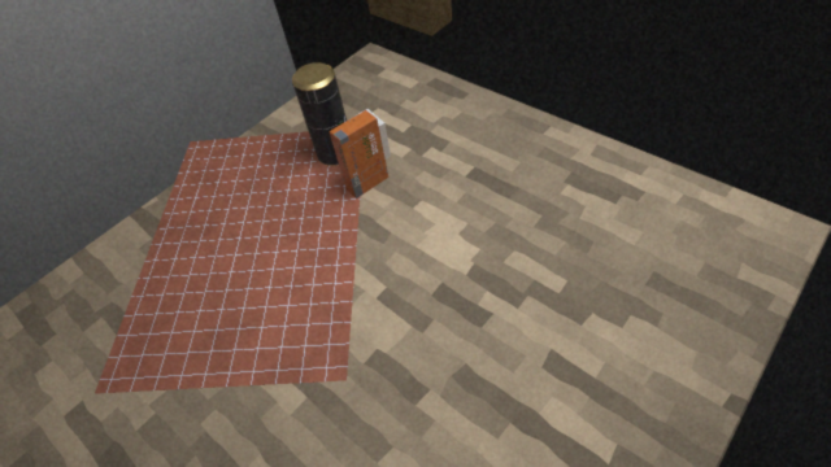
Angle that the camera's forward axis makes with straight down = 39 degrees
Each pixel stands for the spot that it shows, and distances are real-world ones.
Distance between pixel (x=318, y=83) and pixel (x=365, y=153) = 9.9 cm
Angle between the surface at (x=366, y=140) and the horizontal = 90 degrees
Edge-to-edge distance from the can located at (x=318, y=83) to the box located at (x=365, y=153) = 4.1 cm
